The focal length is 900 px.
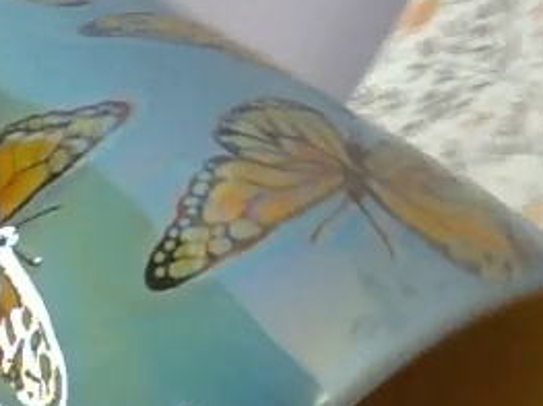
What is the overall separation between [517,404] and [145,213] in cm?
6.8

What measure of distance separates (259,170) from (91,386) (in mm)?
33

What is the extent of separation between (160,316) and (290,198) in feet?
0.07

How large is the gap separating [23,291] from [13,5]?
52mm

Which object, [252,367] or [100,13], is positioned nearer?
[252,367]

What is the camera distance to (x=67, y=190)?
0.12 metres

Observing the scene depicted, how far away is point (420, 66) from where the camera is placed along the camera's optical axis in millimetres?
622

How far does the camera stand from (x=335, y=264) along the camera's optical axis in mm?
102

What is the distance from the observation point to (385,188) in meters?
0.11

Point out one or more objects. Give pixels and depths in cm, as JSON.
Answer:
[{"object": "butterfly mug", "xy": [203, 235], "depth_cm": 10.7}]

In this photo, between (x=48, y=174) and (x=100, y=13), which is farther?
(x=100, y=13)

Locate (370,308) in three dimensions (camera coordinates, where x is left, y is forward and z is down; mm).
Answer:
(-10, 98, 11)

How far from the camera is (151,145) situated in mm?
116

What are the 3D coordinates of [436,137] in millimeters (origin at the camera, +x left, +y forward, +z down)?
(-91, 566, -36)

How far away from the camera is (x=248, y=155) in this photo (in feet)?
0.38

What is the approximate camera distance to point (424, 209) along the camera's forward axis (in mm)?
113

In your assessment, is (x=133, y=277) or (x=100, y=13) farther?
(x=100, y=13)

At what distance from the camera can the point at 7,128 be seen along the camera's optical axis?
0.403 ft
